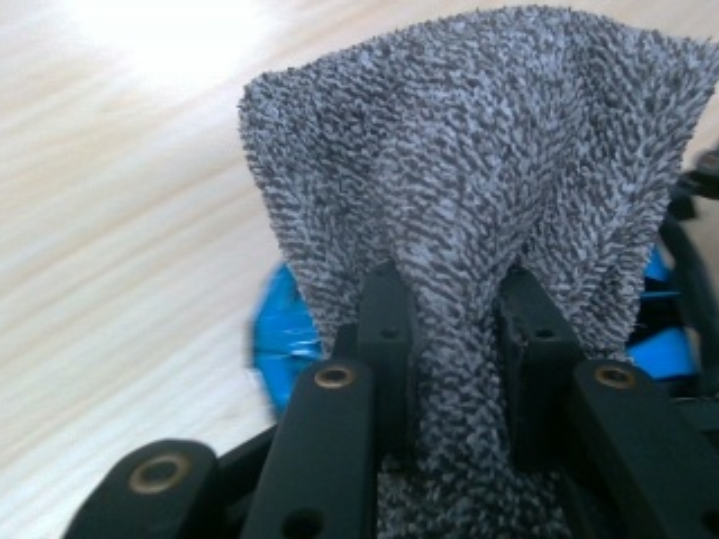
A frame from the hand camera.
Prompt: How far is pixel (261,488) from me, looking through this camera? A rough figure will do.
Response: About 5 cm.

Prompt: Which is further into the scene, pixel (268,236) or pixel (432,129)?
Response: Pixel (268,236).

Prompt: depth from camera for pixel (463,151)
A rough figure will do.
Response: About 8 cm.

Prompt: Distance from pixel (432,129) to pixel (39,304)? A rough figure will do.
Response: About 15 cm.

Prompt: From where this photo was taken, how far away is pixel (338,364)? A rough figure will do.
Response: About 7 cm.

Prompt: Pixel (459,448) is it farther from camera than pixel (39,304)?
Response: No.

